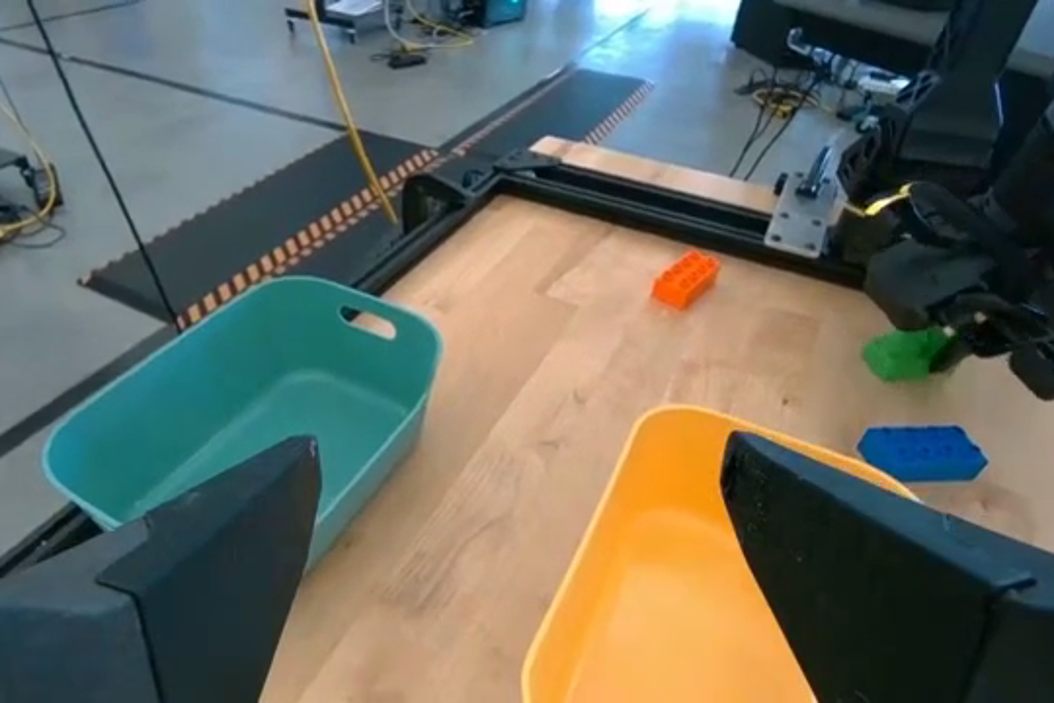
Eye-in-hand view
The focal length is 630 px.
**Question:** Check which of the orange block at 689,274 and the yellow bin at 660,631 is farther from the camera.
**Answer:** the orange block

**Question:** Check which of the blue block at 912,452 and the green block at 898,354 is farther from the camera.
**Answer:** the green block

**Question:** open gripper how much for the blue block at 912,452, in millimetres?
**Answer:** 36 mm

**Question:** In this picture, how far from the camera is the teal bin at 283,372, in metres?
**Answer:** 0.460 m

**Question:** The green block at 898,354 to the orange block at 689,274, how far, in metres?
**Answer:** 0.171 m

